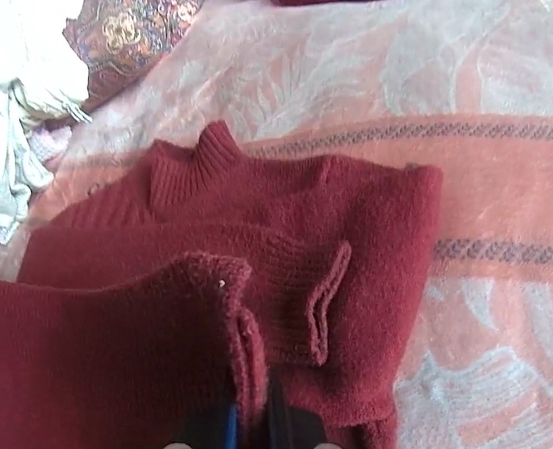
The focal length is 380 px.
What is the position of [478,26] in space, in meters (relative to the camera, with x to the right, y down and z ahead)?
(0.225, -0.230, 0.341)

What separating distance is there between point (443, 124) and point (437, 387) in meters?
0.21

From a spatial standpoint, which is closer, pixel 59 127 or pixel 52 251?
pixel 52 251

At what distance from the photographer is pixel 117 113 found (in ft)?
1.88

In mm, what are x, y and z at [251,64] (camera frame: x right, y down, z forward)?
(-31, -216, 478)

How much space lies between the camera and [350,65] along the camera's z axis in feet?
1.26

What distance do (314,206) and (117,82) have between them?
44.8 cm

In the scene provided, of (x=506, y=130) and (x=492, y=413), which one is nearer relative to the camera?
(x=492, y=413)

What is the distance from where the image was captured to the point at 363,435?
180mm

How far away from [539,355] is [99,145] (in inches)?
23.61

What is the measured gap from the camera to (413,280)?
0.21 metres

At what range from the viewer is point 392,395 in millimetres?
190

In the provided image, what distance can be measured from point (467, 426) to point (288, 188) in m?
0.21

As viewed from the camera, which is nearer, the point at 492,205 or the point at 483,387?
the point at 483,387

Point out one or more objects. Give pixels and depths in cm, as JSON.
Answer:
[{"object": "plush pink blanket", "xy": [528, 69], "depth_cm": 28.4}]

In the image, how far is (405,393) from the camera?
0.642 ft

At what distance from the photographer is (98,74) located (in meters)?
0.52

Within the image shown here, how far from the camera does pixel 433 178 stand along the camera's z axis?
0.778 feet
